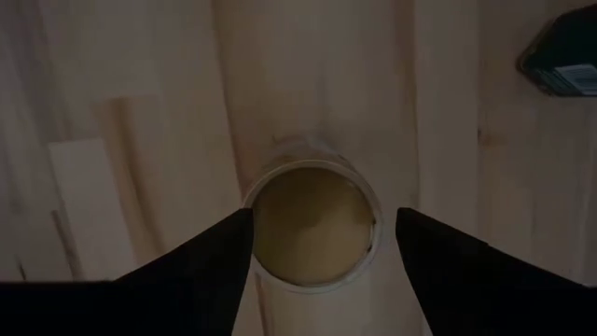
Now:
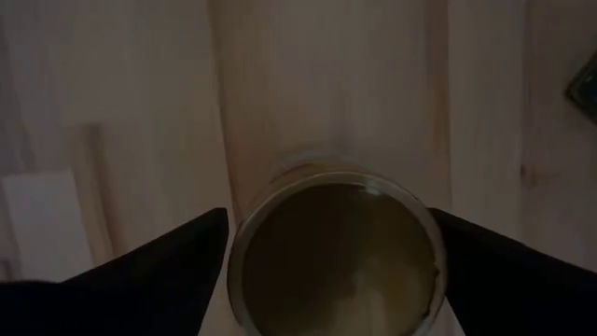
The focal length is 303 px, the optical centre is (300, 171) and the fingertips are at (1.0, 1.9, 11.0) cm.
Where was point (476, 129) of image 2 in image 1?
[439, 98]
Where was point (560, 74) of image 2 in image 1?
[511, 48]
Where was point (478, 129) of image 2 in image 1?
[441, 98]
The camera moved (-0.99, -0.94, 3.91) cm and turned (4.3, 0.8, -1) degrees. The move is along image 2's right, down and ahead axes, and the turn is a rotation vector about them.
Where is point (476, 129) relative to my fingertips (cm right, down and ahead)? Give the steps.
In image 1: (439, 98)
Lens distortion: small
With the camera's turn undone = (439, 98) rotated by (-4.3, -0.8, 1) degrees = (433, 124)
Disparity in x = 433 - 476 = -43 px
Pixels from centre = 433 - 300 = 133 px
Depth = (focal length * move right - pixels from centre * move ahead) / disparity = (303 * (-0.99) - 133 * 3.91) / (-43) = (-299.97 - 520.03) / (-43) = -820 / (-43) = 19.1 cm
Right of the camera = (x - centre x) * depth / focal length = (476 - 300) * 19.1 / 303 = 11.1 cm
Down from the camera = (y - centre y) * depth / focal length = (129 - 171) * 19.1 / 303 = -2.6 cm
Offset = (right, down, depth) - fingertips = (11.1, -2.6, 19.1) - (1.0, 1.9, 11.0) = (10.1, -4.5, 8.1) cm
Would closing now pinch that exact spot? no
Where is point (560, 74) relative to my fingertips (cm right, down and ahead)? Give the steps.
In image 1: (511, 48)
Lens distortion: small
With the camera's turn undone = (511, 48) rotated by (-4.3, -0.8, 1) degrees = (501, 78)
Disparity in x = 501 - 560 = -59 px
Pixels from centre = 501 - 300 = 201 px
Depth = (focal length * move right - pixels from centre * move ahead) / disparity = (303 * (-0.99) - 201 * 3.91) / (-59) = (-299.97 - 785.91) / (-59) = -1085.88 / (-59) = 18.4 cm
Right of the camera: about 16.0 cm
Down from the camera: about -6.0 cm
Offset = (right, down, depth) - fingertips = (16.0, -6.0, 18.4) - (1.0, 1.9, 11.0) = (15.0, -7.9, 7.4) cm
Would closing now pinch that exact spot? no
